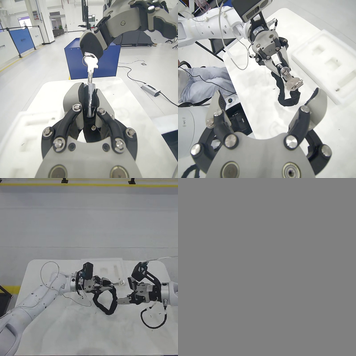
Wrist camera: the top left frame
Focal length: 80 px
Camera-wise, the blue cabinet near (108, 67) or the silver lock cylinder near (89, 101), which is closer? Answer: silver lock cylinder
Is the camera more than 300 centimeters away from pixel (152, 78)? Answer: No
